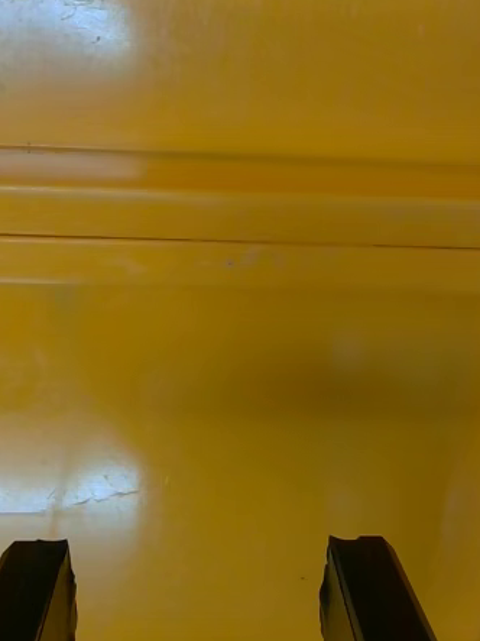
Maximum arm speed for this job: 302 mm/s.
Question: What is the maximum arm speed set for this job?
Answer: 302 mm/s

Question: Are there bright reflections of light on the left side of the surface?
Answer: Yes, there are.

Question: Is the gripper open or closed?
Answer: The gripper is open, with its two fingers well apart.

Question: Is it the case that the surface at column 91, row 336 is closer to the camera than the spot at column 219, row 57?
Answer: no

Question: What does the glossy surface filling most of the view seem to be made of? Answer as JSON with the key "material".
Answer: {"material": "plastic or painted metal"}

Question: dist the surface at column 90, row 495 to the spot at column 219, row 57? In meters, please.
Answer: Just about 0.207 meters.

